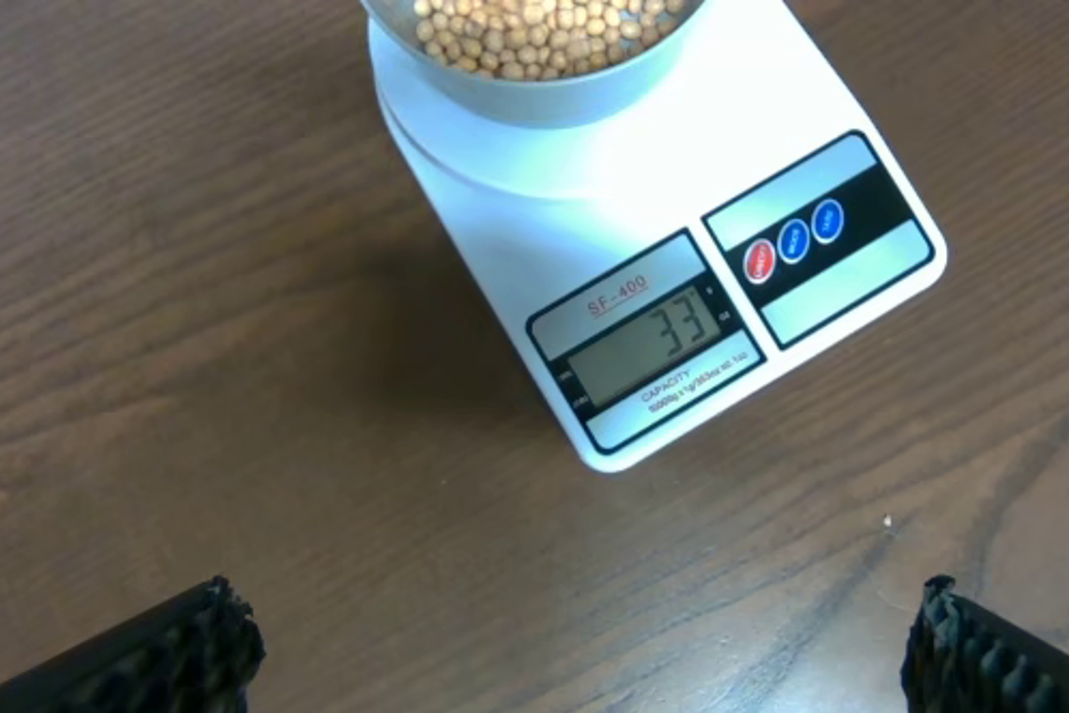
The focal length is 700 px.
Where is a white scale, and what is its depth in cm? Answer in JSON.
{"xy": [692, 235], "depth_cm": 24.6}
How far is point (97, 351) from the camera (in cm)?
27.2
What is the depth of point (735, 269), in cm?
24.6
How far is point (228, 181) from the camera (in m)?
0.282
